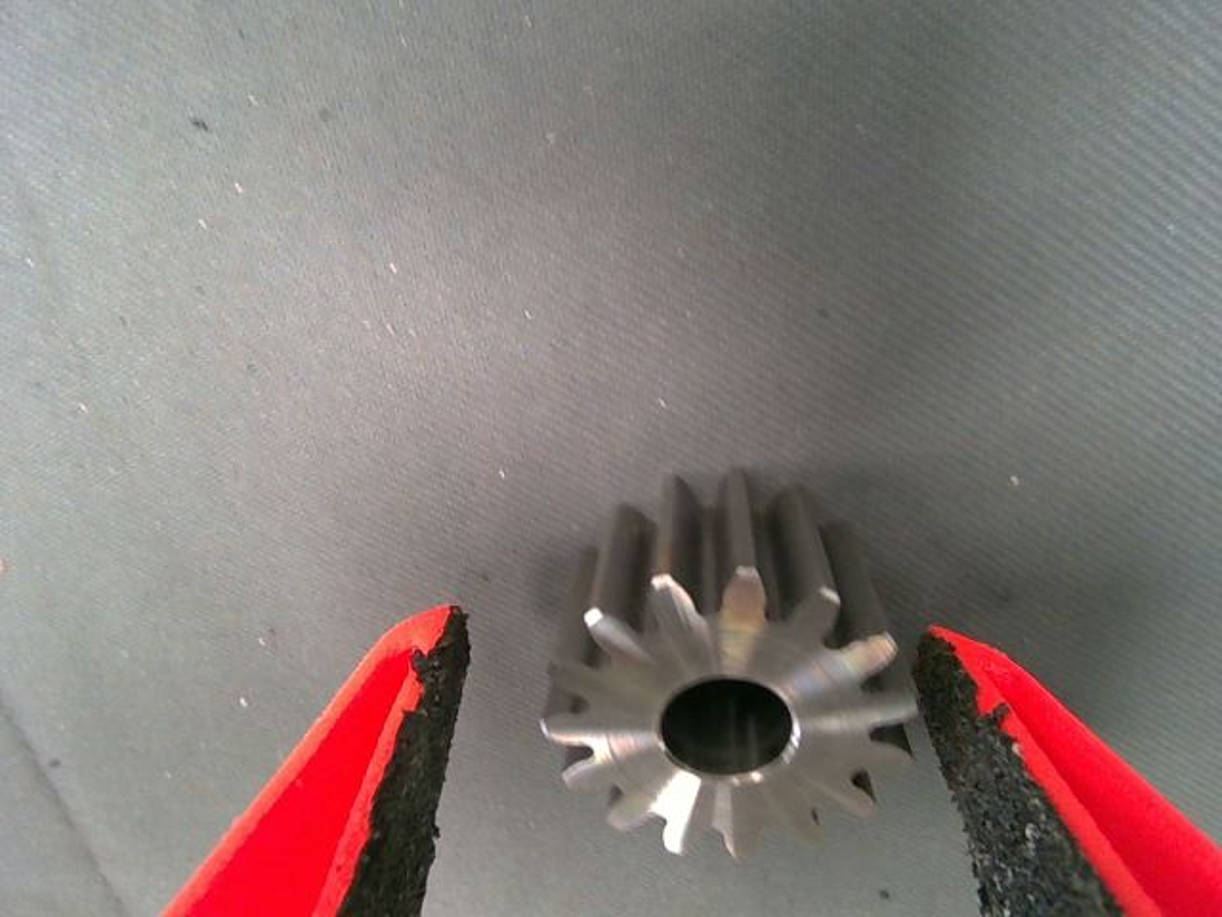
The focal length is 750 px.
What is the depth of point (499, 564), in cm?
10.2
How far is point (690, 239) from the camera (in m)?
0.082
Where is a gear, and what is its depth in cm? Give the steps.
Pixel: (732, 696)
Endpoints: (544, 732), (879, 608)
Apparent size = √((879 - 544)² + (732 - 608)²) = 357 px
True size ≈ 3.9 cm
Depth = focal length · true size / apparent size = 750 · 3.9 / 357 = 8.2 cm
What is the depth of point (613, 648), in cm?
8.0
